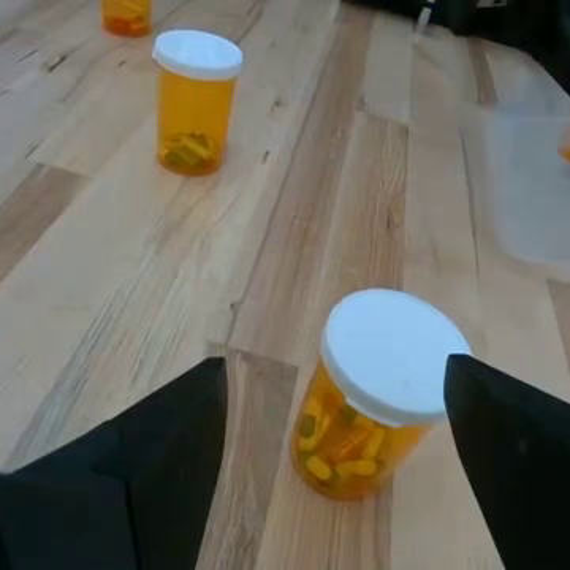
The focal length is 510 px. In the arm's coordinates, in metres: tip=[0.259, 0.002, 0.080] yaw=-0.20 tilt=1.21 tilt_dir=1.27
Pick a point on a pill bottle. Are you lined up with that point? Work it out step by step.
Pill bottle: pixel (374, 404)
Spot straight below the gripper: (261, 552)
Offset right in the picture: about 0.018 m
Offset up in the picture: about 0.016 m
Picture right, in the arm's axes = (cos(yaw), sin(yaw)) = (cos(-0.20), sin(-0.20)) = (0.980, -0.199)
Picture up, in the arm's axes = (-sin(yaw), cos(yaw)) = (0.199, 0.980)
Move = offset right * picture right + offset up * picture up = 0.018 * (0.980, -0.199) + 0.016 * (0.199, 0.980) = (0.021, 0.012) m
New position = tip + move = (0.259, 0.002) + (0.021, 0.012) = (0.280, 0.014) m
Distance to move = sqrt(0.021^2 + 0.012^2) = 0.024 m
Lined up (within 0.02 m)? 0.024 >= 0.02, so no
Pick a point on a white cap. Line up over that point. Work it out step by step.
White cap: pixel (391, 339)
Spot straight below the gripper: (261, 552)
Offset right in the picture: about 0.024 m
Offset up in the picture: about 0.037 m
Picture right, in the arm's axes = (cos(yaw), sin(yaw)) = (cos(-0.20), sin(-0.20)) = (0.980, -0.199)
Picture up, in the arm's axes = (-sin(yaw), cos(yaw)) = (0.199, 0.980)
Move = offset right * picture right + offset up * picture up = 0.024 * (0.980, -0.199) + 0.037 * (0.199, 0.980) = (0.031, 0.031) m
New position = tip + move = (0.259, 0.002) + (0.031, 0.031) = (0.290, 0.033) m
Distance to move = sqrt(0.031^2 + 0.031^2) = 0.044 m
Already lined up (within 0.02 m)? 0.044 >= 0.02, so no
